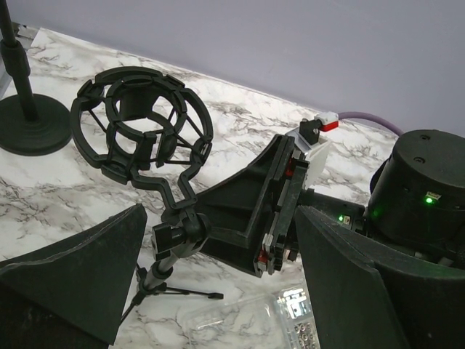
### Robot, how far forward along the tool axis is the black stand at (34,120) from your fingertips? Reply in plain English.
The gripper's remaining advance to be level with the black stand at (34,120) is 25.5 cm.

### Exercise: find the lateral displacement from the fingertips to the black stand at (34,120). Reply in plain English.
In the left-right direction, the black stand at (34,120) is displaced from the claw by 29.2 cm left.

